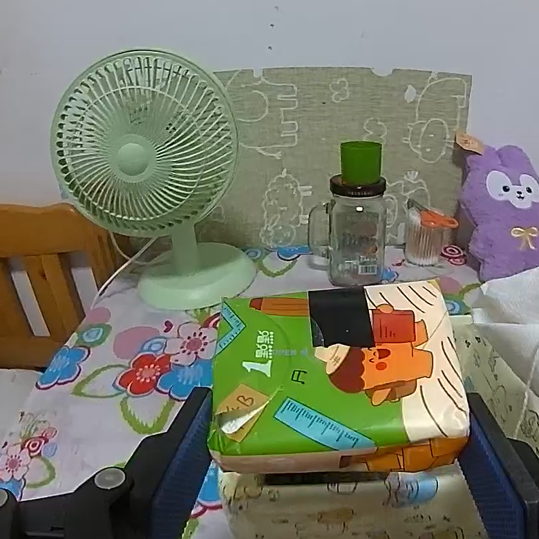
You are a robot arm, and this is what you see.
(1) Tapping the purple plush rabbit on its right side as the camera sees it: will that move the purple plush rabbit away from the green desk fan?
Solution: no
(2) If the green desk fan and the purple plush rabbit swapped places, which way would the green desk fan have to move across the image, right or left?
Solution: right
